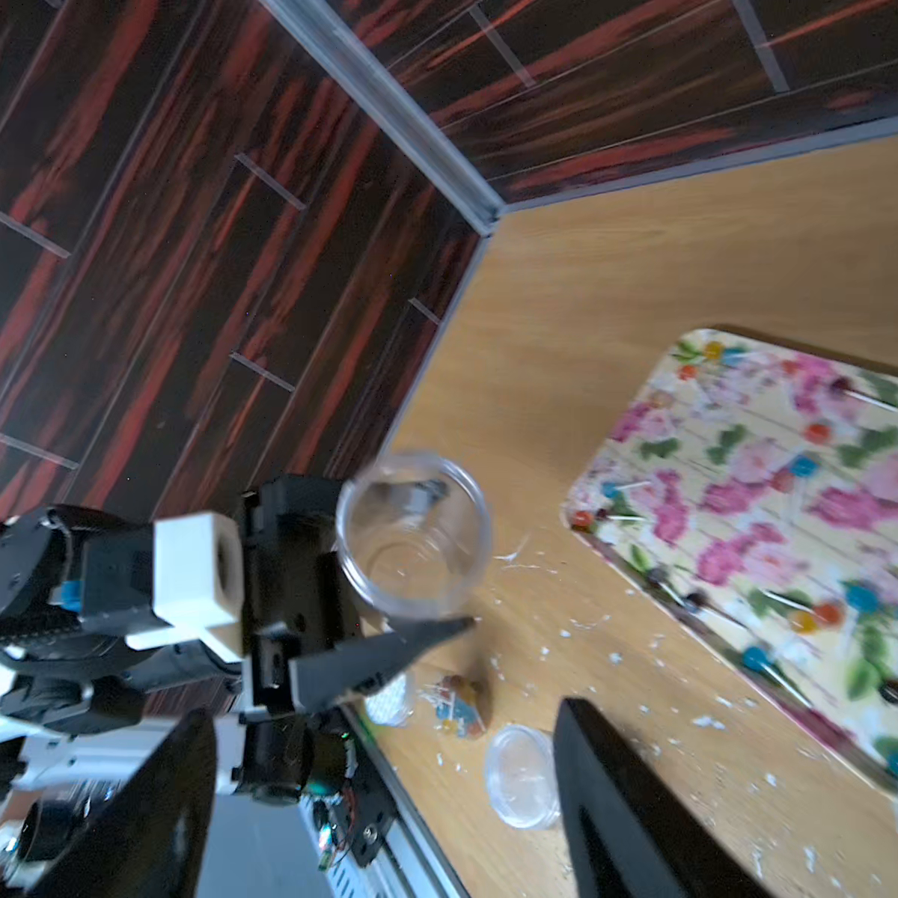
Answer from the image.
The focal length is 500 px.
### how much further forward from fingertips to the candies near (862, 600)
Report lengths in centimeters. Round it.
About 18 centimeters.

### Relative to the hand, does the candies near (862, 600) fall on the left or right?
Right, I think.

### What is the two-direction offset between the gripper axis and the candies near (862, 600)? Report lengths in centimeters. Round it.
The gripper should go 30 centimeters right and 13 centimeters down.

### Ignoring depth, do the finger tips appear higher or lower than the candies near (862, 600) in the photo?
The finger tips are lower in the photo.

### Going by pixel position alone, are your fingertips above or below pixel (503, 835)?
The fingertips appear above pixel (503, 835) in the photo.

